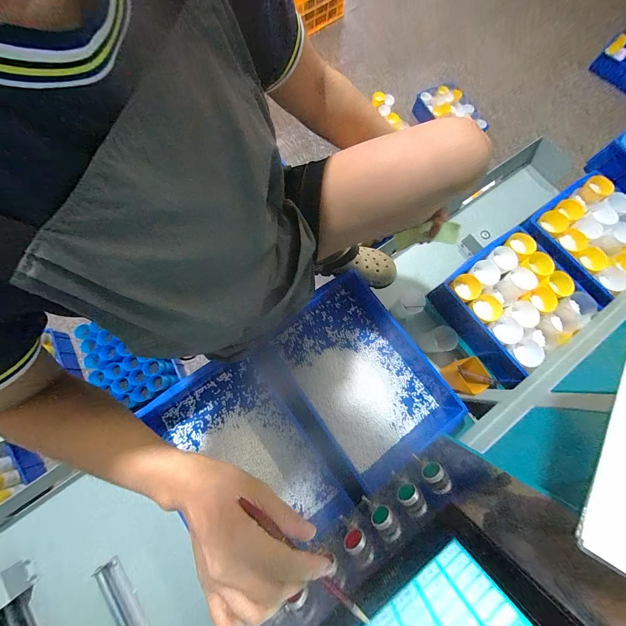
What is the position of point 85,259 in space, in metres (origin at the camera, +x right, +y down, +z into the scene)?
(-0.145, -0.034, 0.170)

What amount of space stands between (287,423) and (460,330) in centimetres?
47.4

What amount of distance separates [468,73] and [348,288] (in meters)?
2.03

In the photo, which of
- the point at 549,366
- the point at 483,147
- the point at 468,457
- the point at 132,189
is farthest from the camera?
the point at 549,366

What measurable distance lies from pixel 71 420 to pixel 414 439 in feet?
2.02

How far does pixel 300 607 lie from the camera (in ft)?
1.01

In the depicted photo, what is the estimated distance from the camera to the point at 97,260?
0.17 metres

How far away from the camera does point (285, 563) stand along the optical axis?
0.693 ft

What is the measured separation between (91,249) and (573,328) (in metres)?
0.83

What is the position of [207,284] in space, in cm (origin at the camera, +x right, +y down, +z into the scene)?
(-10.4, -2.8, 26.0)

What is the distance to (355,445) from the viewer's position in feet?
1.98

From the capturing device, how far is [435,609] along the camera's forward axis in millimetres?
234

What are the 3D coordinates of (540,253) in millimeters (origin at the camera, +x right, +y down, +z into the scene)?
(543, -142, 633)

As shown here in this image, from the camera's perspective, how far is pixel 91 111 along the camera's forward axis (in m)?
0.15

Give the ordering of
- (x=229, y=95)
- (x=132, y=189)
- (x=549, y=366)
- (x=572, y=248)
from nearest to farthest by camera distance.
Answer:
1. (x=132, y=189)
2. (x=229, y=95)
3. (x=549, y=366)
4. (x=572, y=248)

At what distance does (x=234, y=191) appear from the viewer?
0.24 m

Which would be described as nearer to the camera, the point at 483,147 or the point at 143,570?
the point at 483,147

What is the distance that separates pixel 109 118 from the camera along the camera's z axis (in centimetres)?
15.6

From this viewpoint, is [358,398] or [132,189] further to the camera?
[358,398]

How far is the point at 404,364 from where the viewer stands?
2.178ft

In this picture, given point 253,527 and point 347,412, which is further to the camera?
point 347,412

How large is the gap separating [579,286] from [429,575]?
72.3cm

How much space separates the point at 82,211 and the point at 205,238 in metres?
0.09
